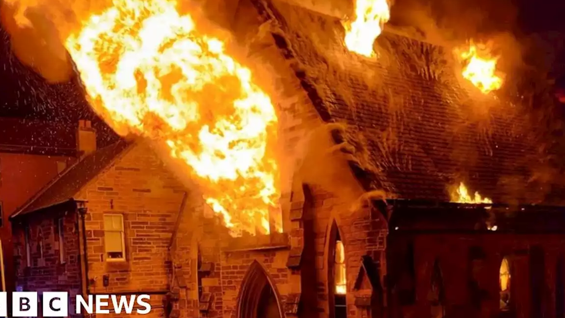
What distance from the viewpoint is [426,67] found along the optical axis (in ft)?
54.2

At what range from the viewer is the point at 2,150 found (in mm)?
31865

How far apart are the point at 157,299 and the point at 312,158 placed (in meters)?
10.1

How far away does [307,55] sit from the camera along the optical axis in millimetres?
13900

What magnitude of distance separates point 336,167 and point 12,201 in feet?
81.0

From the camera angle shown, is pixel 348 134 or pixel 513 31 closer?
pixel 348 134

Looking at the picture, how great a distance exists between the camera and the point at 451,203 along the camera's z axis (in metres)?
12.5

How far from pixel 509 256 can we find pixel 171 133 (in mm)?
8490

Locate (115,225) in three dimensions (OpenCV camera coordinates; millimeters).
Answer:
(-5557, 2202, 20603)

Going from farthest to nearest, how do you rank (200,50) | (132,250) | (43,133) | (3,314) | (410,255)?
(43,133)
(3,314)
(132,250)
(200,50)
(410,255)

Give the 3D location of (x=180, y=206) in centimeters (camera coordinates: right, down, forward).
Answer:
(-342, 160, 2084)

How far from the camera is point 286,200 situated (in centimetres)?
1368

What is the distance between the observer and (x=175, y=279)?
58.3 ft

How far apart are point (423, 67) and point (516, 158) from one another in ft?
10.9

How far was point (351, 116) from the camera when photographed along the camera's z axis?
43.4 ft

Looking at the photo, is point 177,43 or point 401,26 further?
point 401,26

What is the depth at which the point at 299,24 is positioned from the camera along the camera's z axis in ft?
48.3

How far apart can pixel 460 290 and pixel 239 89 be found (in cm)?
656

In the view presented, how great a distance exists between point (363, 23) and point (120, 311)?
11862 millimetres

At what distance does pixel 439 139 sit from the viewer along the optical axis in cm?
1445

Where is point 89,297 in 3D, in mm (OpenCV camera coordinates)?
(-6093, 4381, 19565)

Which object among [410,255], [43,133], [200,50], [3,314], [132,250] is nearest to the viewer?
[410,255]

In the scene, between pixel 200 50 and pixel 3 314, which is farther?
pixel 3 314
